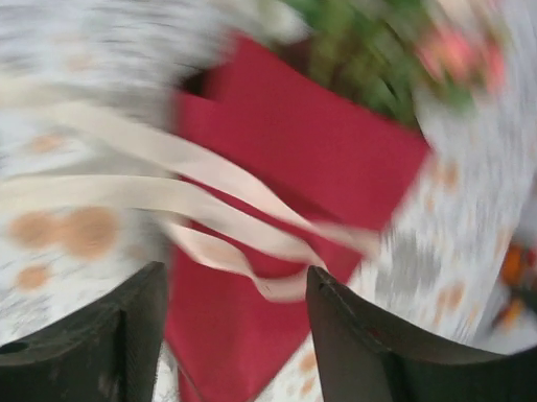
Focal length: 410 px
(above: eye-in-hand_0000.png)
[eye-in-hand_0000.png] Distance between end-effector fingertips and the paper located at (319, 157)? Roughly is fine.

27 centimetres

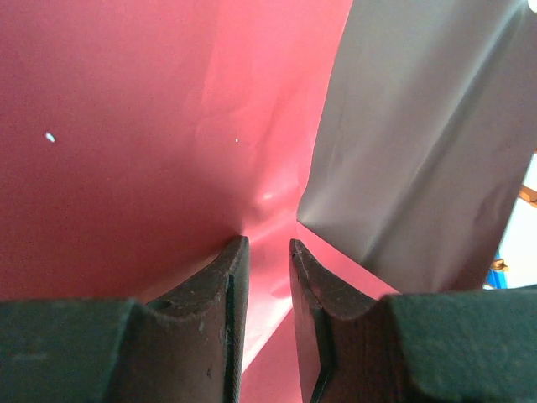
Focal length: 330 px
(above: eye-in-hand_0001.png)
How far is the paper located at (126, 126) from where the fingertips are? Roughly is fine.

8 centimetres

